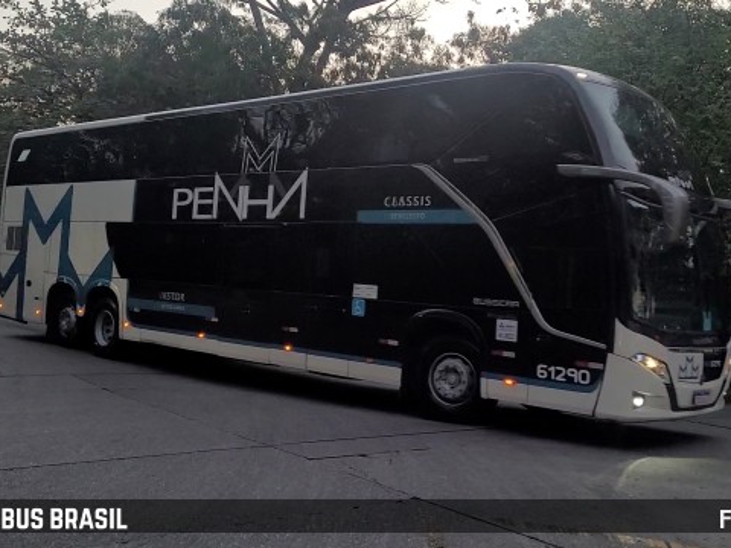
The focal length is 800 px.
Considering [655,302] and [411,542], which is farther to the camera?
[655,302]

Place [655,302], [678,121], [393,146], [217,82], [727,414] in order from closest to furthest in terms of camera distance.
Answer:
1. [655,302]
2. [393,146]
3. [727,414]
4. [678,121]
5. [217,82]

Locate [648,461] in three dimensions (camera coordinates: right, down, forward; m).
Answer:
(2.74, 1.83, 7.67)

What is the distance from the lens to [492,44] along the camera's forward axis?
1078 inches

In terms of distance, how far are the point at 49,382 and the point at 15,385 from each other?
0.47 meters

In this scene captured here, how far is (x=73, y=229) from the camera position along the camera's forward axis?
48.0 ft

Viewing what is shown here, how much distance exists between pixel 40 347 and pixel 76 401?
6151 millimetres

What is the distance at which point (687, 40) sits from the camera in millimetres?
14523

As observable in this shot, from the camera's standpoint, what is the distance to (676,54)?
13962mm

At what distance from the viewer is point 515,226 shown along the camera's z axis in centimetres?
865

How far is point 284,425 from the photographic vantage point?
8.59 metres

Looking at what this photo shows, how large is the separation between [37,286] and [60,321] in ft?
3.19

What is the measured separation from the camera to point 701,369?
27.2 ft

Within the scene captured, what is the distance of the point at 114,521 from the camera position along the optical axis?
505 cm

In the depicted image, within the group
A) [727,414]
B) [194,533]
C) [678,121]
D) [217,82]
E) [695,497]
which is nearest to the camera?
[194,533]

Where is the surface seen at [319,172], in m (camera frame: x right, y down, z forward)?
(-0.62, -1.35, 10.63)

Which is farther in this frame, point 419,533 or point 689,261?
point 689,261

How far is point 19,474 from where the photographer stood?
6046 millimetres

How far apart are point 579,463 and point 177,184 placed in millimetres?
7882

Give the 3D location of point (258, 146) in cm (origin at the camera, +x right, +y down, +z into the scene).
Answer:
(-154, -183, 1150)

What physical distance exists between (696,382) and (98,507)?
5.99 metres

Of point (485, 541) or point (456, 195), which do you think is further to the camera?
point (456, 195)

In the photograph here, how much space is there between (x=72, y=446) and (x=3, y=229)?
1100 centimetres
